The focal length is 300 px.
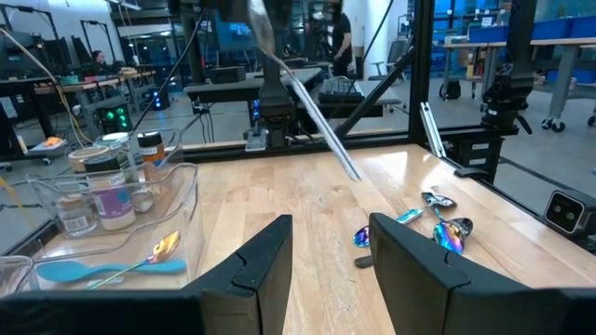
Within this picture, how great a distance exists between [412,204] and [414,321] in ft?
1.468

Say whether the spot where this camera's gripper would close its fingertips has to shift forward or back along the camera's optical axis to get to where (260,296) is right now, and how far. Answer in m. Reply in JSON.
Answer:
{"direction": "back", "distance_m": 0.050}

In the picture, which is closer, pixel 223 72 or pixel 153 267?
pixel 153 267

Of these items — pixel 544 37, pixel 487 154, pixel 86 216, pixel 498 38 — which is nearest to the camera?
pixel 86 216

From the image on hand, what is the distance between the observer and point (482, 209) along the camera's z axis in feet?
1.514

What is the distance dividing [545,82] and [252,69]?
4.076m

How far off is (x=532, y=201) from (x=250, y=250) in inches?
97.24

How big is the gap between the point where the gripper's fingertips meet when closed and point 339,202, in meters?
0.411

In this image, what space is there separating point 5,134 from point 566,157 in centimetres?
561.2

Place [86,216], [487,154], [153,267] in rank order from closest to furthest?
[153,267]
[86,216]
[487,154]

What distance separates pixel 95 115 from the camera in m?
3.883

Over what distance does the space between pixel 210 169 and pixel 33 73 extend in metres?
4.082

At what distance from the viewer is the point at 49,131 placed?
3593mm

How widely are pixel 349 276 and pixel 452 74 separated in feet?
17.592

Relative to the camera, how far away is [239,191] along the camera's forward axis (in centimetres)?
58.1

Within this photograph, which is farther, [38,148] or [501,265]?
[38,148]

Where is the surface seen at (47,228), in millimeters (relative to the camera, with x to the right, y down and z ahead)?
(-392, 90, 462)

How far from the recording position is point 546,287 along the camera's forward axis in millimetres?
313

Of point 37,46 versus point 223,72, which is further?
point 37,46

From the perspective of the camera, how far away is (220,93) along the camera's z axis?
1.098 meters

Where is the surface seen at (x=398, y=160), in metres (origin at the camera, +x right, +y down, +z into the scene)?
(0.220, -0.023, 0.679)

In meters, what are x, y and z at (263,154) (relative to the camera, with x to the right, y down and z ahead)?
(-0.094, -0.042, 0.758)

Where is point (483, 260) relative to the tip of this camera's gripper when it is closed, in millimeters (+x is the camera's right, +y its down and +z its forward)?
(209, 88, 248)

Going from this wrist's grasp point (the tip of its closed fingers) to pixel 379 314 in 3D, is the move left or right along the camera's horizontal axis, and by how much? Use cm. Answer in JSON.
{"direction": "right", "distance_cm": 6.8}

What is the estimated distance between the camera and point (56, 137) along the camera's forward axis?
3583 mm

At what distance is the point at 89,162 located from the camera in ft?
1.479

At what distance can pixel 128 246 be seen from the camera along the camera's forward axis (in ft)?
1.423
